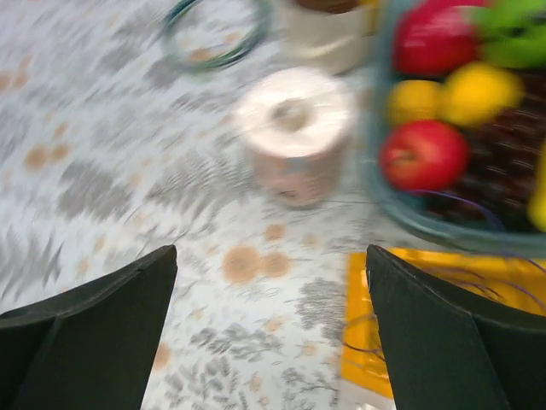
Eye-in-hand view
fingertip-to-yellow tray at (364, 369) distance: 21.7 centimetres
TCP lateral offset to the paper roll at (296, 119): 2.2 centimetres right
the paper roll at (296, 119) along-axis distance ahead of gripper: 18.8 centimetres
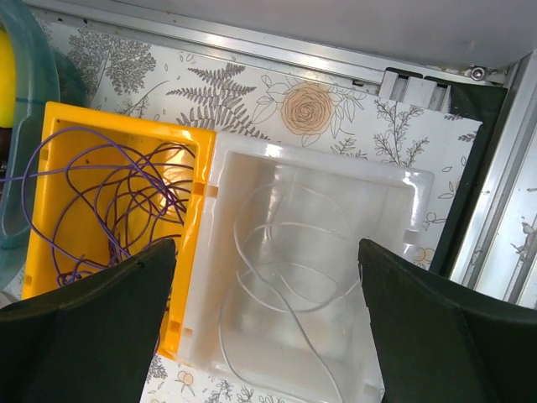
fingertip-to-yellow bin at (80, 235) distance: 17.4 centimetres
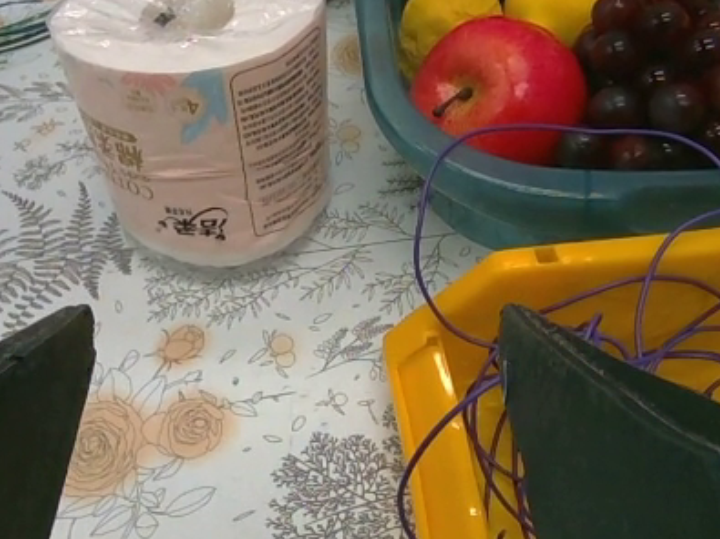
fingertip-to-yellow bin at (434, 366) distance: 12.2 centimetres
